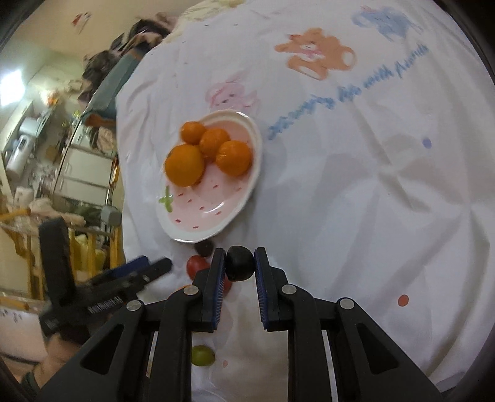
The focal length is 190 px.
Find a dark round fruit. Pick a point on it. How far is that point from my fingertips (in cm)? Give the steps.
Where the fingertips would meet: at (241, 258), depth ≈ 12.9 cm
Dark round fruit: at (239, 267), depth ≈ 11.0 cm
Forward = object depth - fingertip depth = 11.0 - 12.9 = -1.9 cm
Right of the fingertips ≈ -0.1 cm
Down from the fingertips ≈ 0.0 cm
Straight-line distance = sqrt(forward^2 + right^2 + down^2) = sqrt((-1.9)^2 + (-0.1)^2 + 0.0^2) = 1.9 cm
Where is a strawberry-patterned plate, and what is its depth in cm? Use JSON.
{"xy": [213, 213], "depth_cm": 24.9}
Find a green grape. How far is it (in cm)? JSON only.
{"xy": [202, 355], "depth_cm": 17.5}
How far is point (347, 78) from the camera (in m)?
0.164
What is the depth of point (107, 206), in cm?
169.7
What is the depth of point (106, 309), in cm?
11.8
